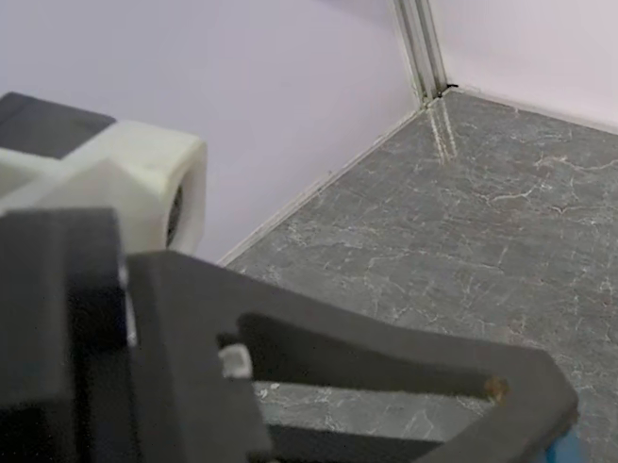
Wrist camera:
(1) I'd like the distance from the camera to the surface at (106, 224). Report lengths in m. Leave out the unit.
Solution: 0.108
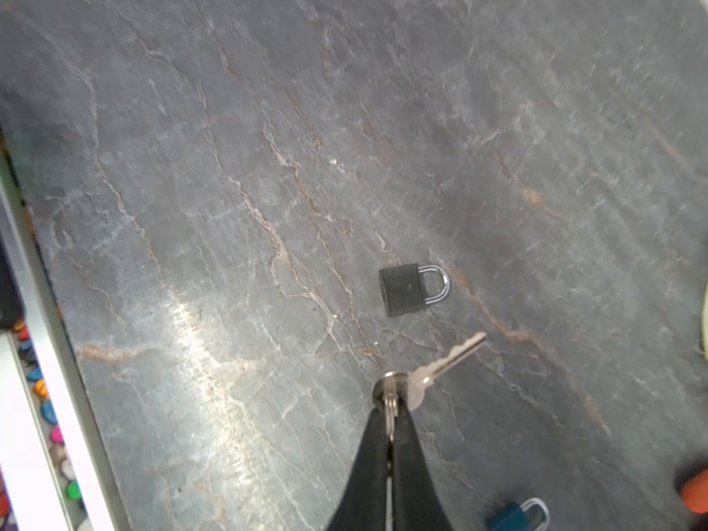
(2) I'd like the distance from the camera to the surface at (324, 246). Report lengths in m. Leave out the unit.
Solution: 0.224
